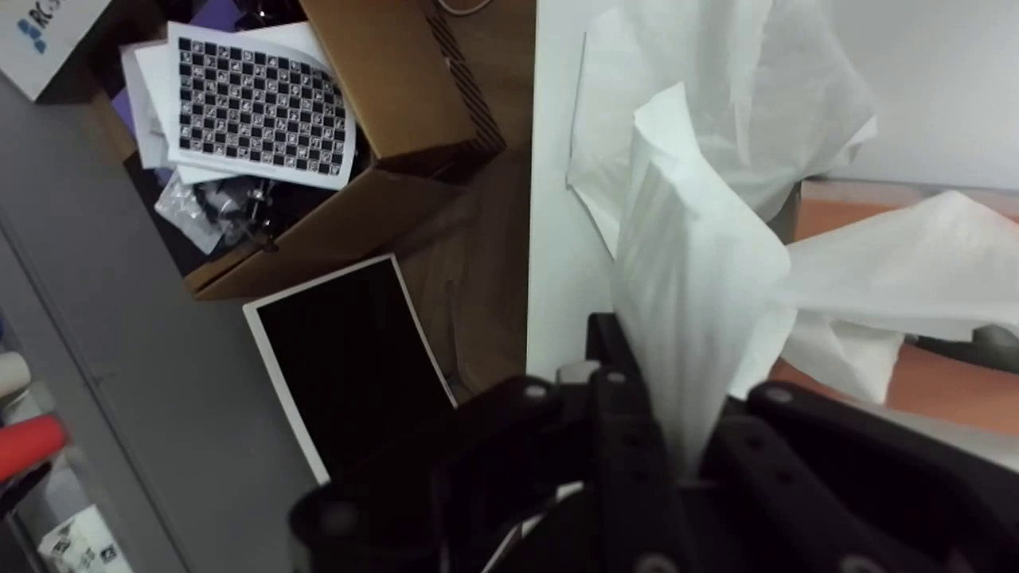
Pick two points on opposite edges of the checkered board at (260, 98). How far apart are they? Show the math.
Real span ≈ 20.9 cm
Edges: (248, 173), (270, 44)
Apparent span = √((270 − 248)² + (173 − 44)²) = 131 px
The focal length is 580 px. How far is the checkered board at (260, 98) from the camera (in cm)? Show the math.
Distance = focal length × real span / apparent span = 580 × 20.9 / 131 = 92.5 cm
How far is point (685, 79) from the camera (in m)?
0.452
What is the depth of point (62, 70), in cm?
102.4
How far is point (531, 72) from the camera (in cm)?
126.5
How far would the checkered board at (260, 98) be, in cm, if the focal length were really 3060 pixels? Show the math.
Distance = focal length × real span / apparent span = 3060 × 20.9 / 131 = 488.2 cm
